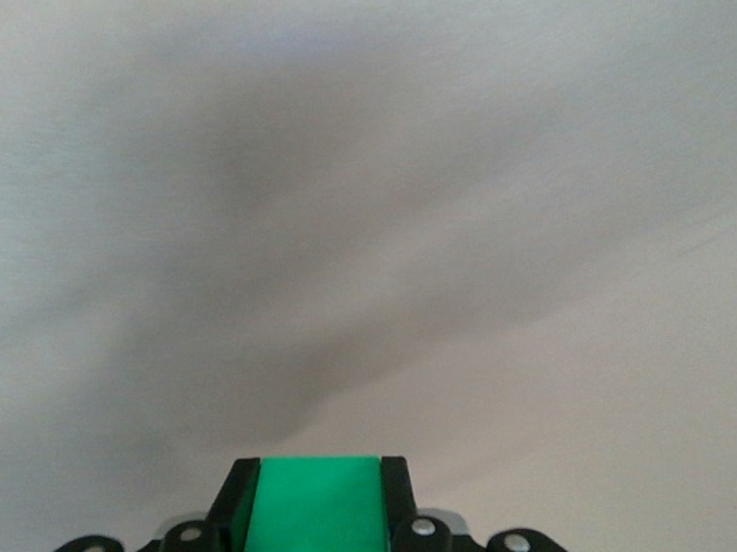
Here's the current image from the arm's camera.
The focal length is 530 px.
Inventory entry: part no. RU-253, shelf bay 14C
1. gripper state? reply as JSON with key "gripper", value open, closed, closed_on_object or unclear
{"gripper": "closed_on_object"}
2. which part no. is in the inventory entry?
The part number is RU-253.
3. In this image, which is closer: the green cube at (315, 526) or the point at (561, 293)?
the green cube at (315, 526)
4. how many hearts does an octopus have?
three
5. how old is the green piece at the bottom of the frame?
Can't tell its age from a photo.
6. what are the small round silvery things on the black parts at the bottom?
screw or bolt heads
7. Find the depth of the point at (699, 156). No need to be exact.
around 21 centimetres
